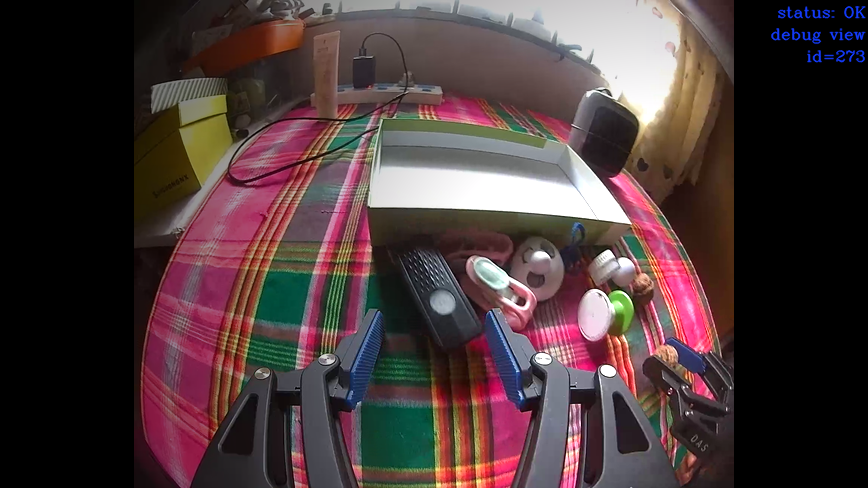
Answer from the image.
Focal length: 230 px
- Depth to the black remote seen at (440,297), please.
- 12 centimetres
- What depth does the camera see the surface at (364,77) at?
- 32 centimetres
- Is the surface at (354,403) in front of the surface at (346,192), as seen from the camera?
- Yes
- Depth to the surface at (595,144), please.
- 25 centimetres
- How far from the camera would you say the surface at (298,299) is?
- 12 centimetres
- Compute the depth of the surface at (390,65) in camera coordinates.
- 41 centimetres
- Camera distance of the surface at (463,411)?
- 10 centimetres
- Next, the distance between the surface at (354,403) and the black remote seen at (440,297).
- 7 centimetres
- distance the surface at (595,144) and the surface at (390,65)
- 47 centimetres
